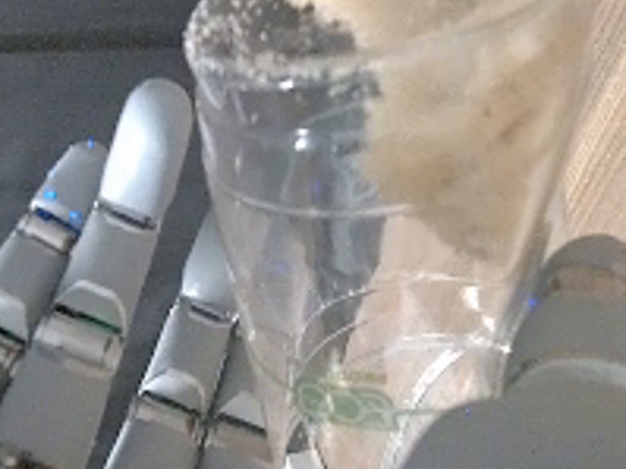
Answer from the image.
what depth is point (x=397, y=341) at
around 11.0 cm
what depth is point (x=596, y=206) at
around 44.3 cm
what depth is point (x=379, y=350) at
around 11.1 cm
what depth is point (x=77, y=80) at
around 48.8 cm
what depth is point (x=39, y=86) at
around 48.0 cm
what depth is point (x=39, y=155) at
around 50.3 cm
